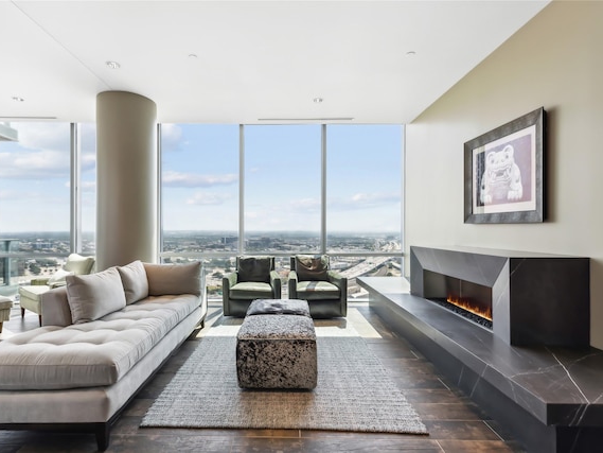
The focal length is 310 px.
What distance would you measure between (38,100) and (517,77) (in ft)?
18.3

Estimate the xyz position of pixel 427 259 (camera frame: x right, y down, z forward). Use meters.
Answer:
(1.43, 0.37, 3.54)

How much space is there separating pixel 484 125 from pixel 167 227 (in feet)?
15.4

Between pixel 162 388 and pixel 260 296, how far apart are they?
1.90m

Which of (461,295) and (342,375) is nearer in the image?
(342,375)

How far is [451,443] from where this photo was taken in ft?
6.01

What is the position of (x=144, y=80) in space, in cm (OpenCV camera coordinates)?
(-184, -171, 351)

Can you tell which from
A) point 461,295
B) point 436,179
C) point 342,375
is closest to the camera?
point 342,375

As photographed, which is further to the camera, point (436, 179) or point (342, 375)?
point (436, 179)

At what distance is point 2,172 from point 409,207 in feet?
22.2

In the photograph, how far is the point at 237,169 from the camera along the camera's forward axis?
5146 millimetres

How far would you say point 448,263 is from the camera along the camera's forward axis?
10.2ft

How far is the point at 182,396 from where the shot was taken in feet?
7.43

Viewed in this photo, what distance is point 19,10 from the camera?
240 cm

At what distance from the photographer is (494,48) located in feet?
9.89

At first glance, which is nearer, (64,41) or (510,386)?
(510,386)

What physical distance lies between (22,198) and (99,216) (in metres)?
2.27

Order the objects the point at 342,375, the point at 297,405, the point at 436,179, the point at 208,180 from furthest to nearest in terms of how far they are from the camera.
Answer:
the point at 208,180 → the point at 436,179 → the point at 342,375 → the point at 297,405

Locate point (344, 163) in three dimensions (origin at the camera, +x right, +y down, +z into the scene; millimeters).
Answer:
(732, -1068, 5247)

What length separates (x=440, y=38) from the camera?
2.84 meters

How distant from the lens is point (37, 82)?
351 cm

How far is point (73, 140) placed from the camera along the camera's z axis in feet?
16.2

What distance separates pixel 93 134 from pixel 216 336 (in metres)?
4.06
